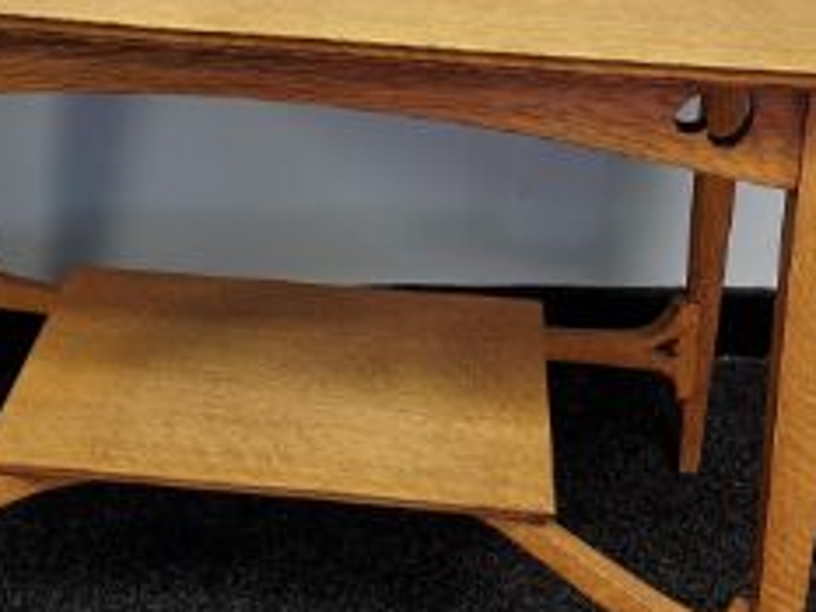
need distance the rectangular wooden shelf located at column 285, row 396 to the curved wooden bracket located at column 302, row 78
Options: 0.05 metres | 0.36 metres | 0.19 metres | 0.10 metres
0.36 metres

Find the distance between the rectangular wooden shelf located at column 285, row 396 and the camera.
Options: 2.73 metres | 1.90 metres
1.90 metres

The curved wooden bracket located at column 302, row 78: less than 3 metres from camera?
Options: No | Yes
Yes

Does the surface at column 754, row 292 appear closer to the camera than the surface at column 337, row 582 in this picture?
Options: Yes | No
No

